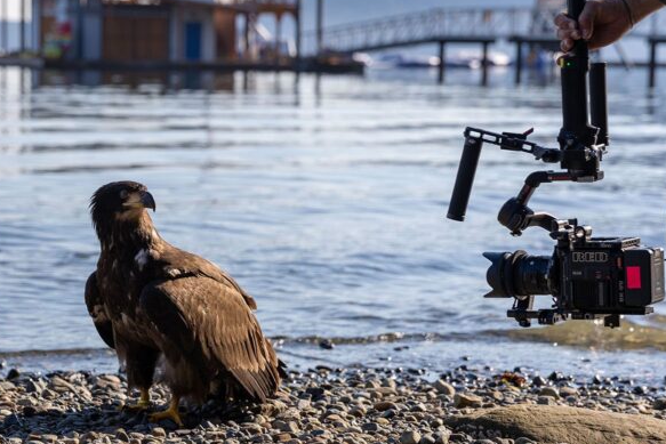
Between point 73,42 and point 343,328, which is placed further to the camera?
point 73,42

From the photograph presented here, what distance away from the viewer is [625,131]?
104ft

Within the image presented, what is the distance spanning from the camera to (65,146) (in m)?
24.2

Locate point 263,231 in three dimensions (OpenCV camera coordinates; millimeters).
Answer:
(-675, 89, 13959)

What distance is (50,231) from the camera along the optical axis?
1353 cm

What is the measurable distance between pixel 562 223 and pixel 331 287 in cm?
654

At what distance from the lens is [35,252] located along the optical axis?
12.3 meters

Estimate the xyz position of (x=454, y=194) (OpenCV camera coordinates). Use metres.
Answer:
(0.38, -0.09, 4.58)

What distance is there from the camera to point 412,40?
7360 centimetres

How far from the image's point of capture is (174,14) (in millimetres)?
68203

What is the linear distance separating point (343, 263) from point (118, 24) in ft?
186

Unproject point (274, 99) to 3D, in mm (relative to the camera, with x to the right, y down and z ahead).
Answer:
(-1823, -3824, 45127)

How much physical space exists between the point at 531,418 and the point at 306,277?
577 cm

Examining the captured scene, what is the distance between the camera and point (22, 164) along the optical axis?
20.6 metres

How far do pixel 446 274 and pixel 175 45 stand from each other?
5795 centimetres

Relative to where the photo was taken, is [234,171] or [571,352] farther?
[234,171]

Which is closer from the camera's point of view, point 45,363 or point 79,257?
point 45,363

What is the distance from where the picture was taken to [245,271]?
1164 cm

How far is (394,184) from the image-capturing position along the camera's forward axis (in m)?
18.9

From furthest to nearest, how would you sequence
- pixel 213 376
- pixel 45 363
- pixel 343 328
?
pixel 343 328 > pixel 45 363 > pixel 213 376

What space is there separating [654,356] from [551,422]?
10.9 feet

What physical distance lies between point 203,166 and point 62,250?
28.2ft

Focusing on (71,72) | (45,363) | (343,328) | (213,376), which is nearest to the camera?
(213,376)
